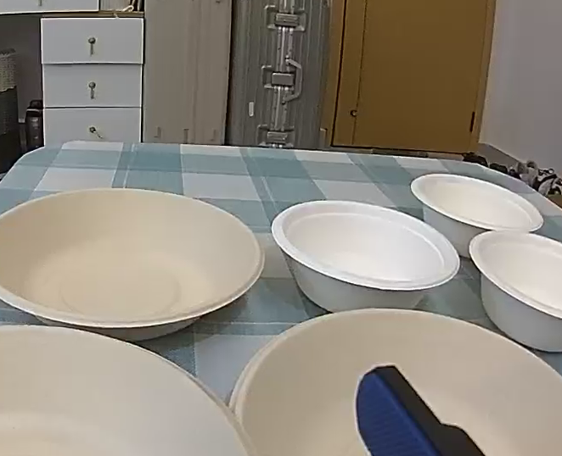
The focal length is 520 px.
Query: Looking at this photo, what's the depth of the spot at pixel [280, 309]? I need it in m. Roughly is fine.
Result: Around 0.41 m
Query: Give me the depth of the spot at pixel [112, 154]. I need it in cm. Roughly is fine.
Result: Around 71 cm
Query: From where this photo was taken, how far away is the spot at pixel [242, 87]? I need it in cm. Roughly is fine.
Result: Around 214 cm
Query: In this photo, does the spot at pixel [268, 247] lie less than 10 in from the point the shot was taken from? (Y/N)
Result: N
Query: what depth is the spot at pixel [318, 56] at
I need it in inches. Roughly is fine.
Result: Around 85 in
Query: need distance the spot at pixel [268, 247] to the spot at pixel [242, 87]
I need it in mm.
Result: Around 1743 mm
